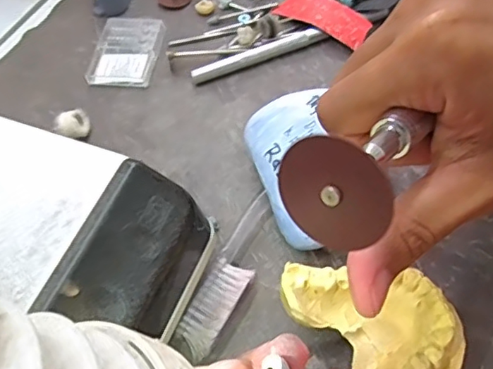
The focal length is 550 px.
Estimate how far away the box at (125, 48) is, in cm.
31.4
